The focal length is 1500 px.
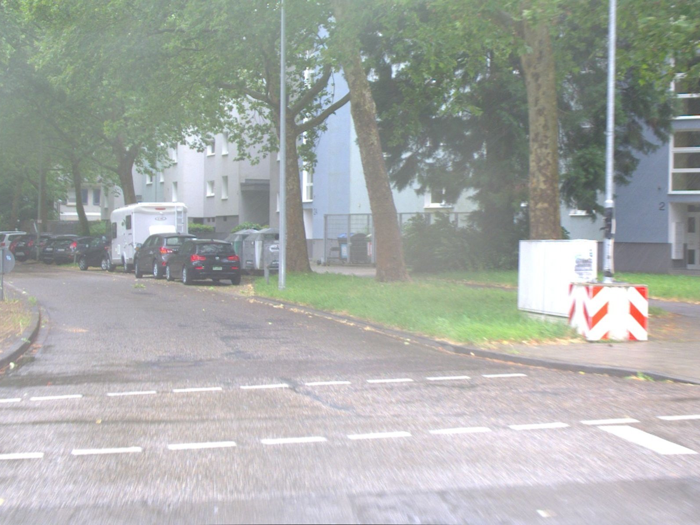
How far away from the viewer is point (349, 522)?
803cm

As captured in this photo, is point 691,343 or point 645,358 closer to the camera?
point 645,358

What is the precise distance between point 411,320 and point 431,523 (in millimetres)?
15143

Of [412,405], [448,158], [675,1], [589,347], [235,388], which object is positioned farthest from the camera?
[448,158]

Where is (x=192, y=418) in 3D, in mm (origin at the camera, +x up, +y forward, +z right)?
(-1340, 12907, -1356)

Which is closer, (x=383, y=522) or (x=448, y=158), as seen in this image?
(x=383, y=522)

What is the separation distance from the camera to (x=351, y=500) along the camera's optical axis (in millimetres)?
8719

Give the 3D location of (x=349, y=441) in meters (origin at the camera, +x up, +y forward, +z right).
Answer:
(-1.31, 11.07, -0.01)

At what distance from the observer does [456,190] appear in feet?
180

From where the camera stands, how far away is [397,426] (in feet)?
40.1

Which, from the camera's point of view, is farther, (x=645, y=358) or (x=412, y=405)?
(x=645, y=358)

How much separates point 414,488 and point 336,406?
433cm

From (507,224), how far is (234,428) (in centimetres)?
3955

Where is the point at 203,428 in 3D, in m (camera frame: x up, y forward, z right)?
(-1.32, 11.92, -1.17)

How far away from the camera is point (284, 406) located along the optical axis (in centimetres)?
1361

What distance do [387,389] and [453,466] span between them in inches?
196

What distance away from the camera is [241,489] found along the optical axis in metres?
9.03

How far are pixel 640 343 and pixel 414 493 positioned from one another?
11.5 meters

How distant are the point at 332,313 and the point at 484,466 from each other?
18.0 m

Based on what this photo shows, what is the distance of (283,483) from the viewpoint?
30.3ft

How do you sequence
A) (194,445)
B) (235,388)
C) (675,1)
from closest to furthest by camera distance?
(194,445) → (235,388) → (675,1)

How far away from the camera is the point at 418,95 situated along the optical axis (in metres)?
50.6

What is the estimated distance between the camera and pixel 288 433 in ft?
38.4
